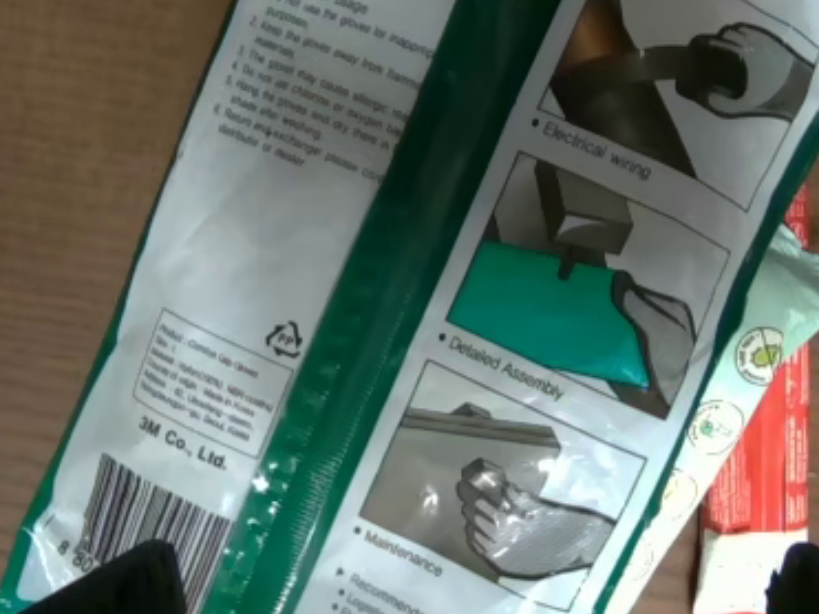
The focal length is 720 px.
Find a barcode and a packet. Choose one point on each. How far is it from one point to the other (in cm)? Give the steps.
Barcode: at (135, 513), depth ~ 16.5 cm
Packet: at (389, 612), depth ~ 15.8 cm
Gap across the image ~ 6.3 cm
Depth gap = 16.5 - 15.8 = 0.7 cm
Total distance = sqrt(gap across the image**2 + depth gap**2) = sqrt(6.3**2 + 0.7**2) = 6.3 cm
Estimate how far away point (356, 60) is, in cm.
15.2
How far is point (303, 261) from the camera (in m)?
0.155
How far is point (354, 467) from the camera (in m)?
0.156
